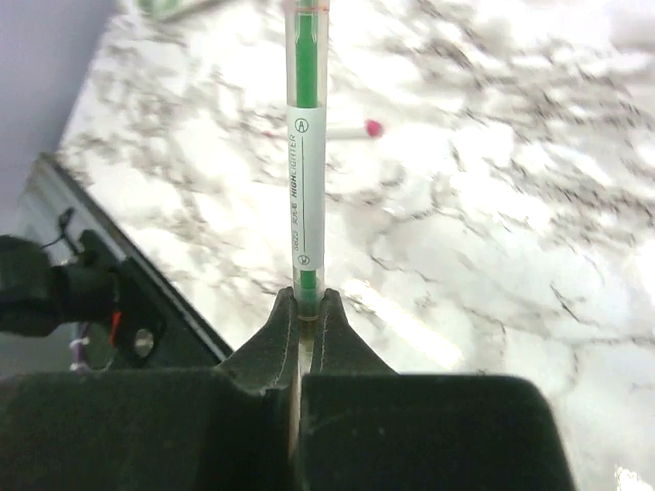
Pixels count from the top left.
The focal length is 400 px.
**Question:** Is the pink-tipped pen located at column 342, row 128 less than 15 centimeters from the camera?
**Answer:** No.

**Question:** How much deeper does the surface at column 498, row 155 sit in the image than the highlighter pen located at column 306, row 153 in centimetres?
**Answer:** 16.4

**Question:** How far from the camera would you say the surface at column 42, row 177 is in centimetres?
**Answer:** 59.5

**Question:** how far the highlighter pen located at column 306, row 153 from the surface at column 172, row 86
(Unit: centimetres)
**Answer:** 42.2

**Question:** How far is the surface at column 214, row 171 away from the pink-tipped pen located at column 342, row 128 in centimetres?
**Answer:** 14.8

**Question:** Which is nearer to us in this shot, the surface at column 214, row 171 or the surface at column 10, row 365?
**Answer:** surface at column 214, row 171

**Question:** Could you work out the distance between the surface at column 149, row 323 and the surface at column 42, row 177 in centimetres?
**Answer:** 34.2

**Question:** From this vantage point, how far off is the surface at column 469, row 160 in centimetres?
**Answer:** 27.9

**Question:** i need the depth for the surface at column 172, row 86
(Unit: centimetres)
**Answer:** 45.5

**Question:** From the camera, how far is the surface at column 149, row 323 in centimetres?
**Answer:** 43.1

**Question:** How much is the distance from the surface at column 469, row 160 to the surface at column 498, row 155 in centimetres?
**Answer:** 1.9

